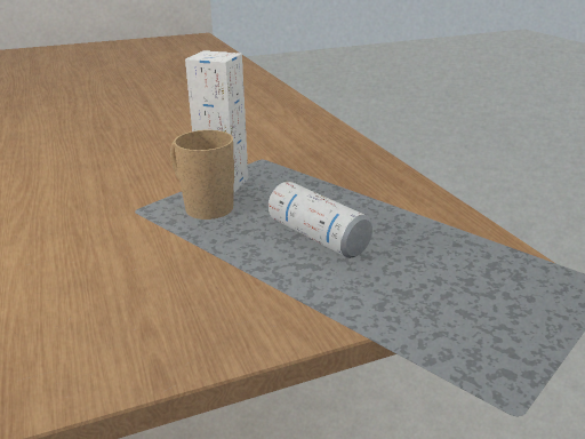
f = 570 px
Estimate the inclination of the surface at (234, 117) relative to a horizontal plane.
90°

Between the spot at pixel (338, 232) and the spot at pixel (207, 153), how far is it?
19.3 cm

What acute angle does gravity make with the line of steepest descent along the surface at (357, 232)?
1°

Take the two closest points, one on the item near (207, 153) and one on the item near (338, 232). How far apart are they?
5.9 cm

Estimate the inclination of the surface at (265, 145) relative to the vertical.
90°

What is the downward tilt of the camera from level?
28°

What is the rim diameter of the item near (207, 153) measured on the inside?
7.1 cm

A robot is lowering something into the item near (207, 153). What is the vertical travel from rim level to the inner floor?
9.3 cm

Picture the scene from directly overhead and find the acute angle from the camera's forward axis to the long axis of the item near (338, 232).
42°

